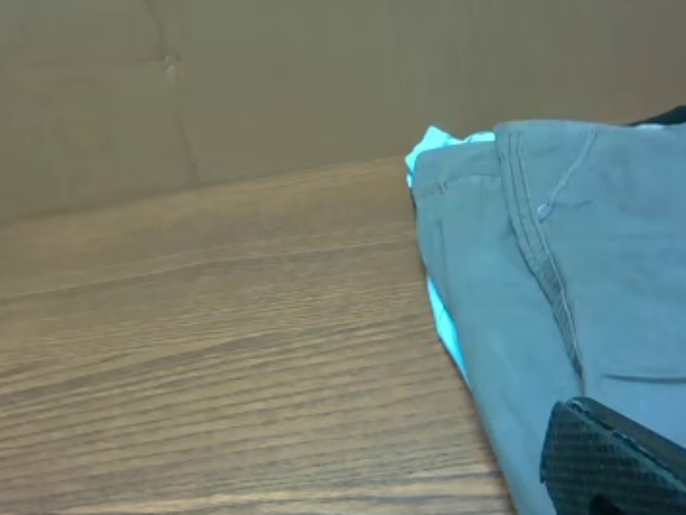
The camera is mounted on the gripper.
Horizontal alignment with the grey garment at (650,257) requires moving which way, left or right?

right

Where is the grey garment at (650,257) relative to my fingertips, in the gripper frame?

20.4 centimeters to the right, then 8.9 centimeters down, then 20.9 centimeters forward

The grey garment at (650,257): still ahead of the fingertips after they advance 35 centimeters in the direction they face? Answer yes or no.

No

